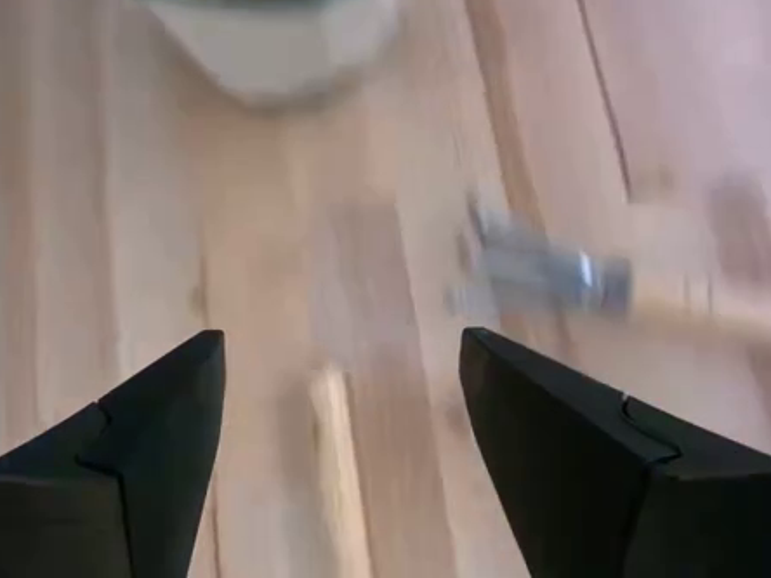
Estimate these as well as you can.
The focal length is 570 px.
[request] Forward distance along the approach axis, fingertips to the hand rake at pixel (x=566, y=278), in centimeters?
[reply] Approximately 10.1 centimeters
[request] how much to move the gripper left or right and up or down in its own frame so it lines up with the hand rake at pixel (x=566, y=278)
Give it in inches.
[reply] Right by 3.5 inches, down by 1.0 inches
